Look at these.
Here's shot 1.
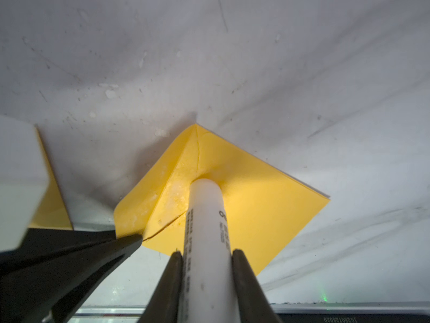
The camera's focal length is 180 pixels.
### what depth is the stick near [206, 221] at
9.6 cm.

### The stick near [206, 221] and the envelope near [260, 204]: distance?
5.7 cm.

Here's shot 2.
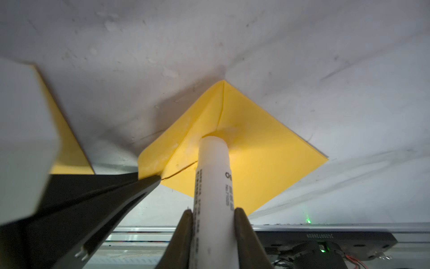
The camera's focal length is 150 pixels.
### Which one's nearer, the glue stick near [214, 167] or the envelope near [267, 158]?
The glue stick.

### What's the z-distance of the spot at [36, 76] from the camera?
9.4 cm.

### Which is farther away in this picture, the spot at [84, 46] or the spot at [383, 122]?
The spot at [383, 122].

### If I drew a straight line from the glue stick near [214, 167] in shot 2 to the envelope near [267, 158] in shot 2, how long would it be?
5.7 cm.

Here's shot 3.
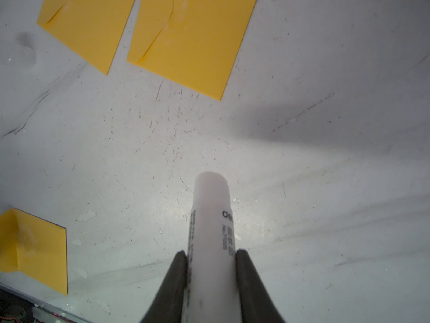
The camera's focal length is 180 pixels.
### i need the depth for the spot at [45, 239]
27.2 cm.

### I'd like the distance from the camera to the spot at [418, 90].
14.0 cm.

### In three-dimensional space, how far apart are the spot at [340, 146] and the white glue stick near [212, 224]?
13.5 cm.

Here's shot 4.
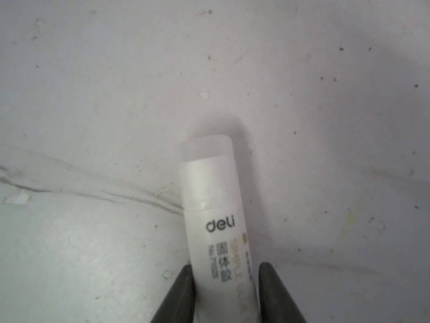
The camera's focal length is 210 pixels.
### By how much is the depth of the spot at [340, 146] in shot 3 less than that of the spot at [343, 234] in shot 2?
4.1 cm.

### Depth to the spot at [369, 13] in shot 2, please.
7.5 cm.

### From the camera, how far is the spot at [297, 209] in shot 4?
10.4 cm.

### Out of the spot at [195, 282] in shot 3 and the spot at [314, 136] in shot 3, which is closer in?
The spot at [195, 282] in shot 3.

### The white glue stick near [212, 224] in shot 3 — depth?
9.0 cm.

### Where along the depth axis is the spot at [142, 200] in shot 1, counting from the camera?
12.8 cm.

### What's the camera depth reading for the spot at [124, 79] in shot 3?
19.5 cm.

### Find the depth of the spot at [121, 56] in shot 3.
19.0 cm.

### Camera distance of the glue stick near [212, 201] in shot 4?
7.8 cm.

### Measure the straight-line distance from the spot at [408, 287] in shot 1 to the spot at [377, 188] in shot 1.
12.9 cm.

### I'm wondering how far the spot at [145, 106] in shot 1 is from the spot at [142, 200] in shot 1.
6.1 cm.

